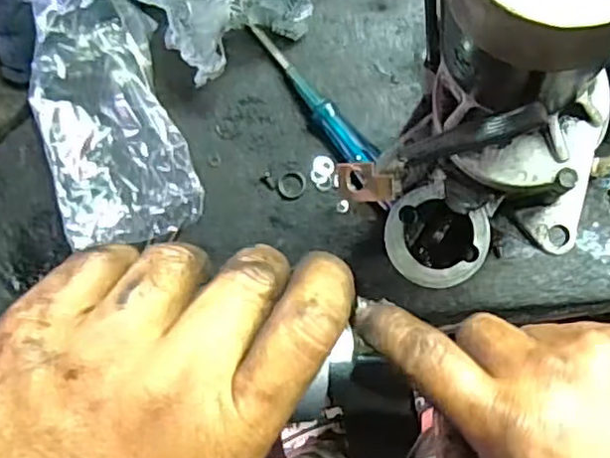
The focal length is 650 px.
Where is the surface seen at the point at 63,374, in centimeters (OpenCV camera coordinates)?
(-6.3, 4.1, 20.0)

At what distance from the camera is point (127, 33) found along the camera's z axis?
0.507 meters

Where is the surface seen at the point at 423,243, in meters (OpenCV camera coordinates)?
(0.069, 0.009, 0.360)

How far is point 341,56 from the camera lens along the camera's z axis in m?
0.521

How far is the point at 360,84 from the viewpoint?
519 mm

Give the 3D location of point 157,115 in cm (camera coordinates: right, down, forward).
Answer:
(-9.9, -8.1, 50.8)

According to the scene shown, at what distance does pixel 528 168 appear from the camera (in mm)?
307

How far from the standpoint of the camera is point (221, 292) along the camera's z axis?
0.227 m

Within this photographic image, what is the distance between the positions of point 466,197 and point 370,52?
0.229 metres

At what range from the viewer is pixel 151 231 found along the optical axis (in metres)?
0.517

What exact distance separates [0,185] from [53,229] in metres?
0.050

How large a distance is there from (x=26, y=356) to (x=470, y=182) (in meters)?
0.211

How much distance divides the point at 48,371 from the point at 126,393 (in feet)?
0.074

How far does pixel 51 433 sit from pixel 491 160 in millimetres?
216

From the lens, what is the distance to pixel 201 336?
0.213 m

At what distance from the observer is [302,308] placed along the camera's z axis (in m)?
0.202

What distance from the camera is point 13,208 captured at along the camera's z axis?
0.535 m
